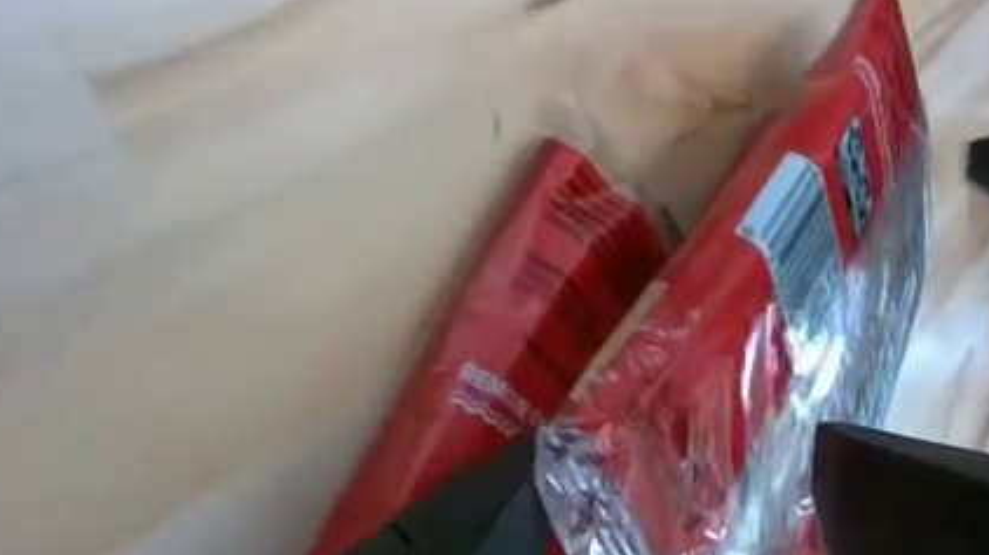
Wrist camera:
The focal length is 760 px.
The Euclidean distance from the gripper fingertips to the bag located at (793, 254) is 6.7 cm.
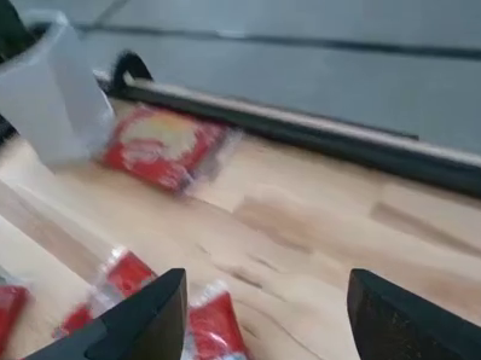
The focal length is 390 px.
The Euclidean distance from the gripper fingertips to the cactus located at (54, 88) is 43.2 cm.
